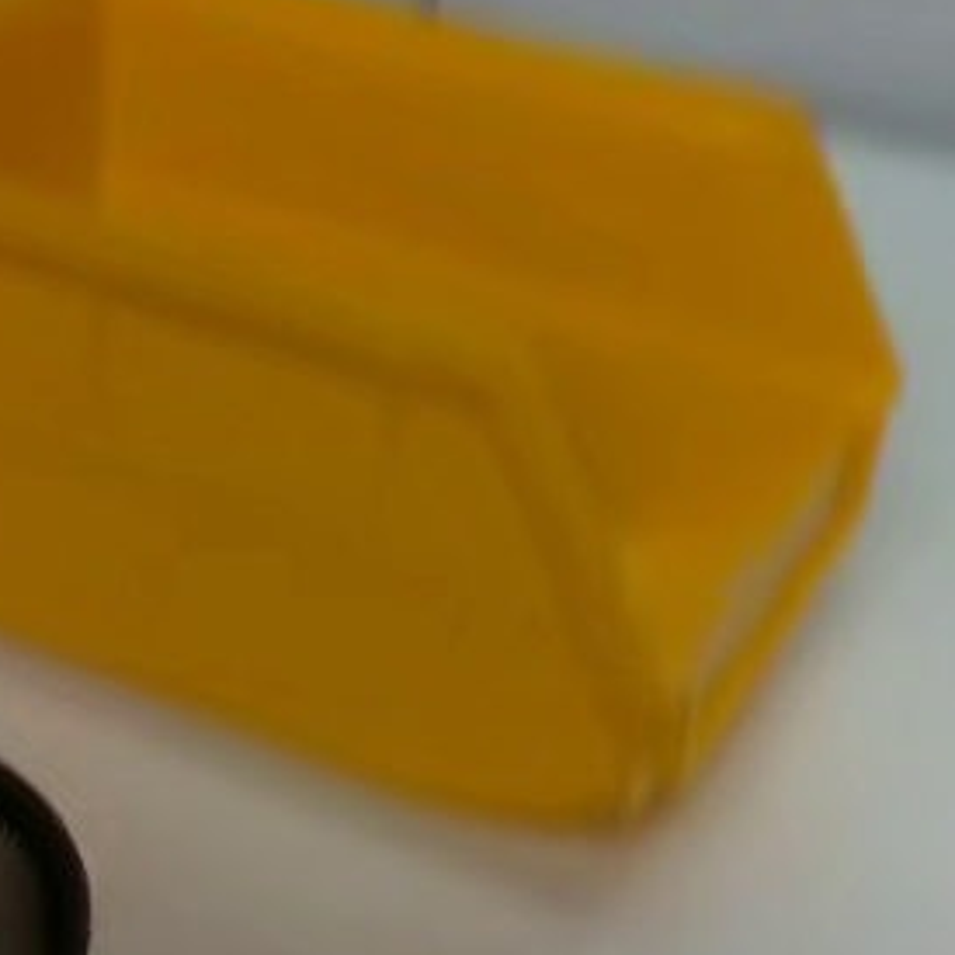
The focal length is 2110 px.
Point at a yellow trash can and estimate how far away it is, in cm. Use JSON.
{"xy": [387, 380], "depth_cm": 36.6}
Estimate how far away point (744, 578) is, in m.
0.401
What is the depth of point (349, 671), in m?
0.412
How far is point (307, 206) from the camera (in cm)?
51.1
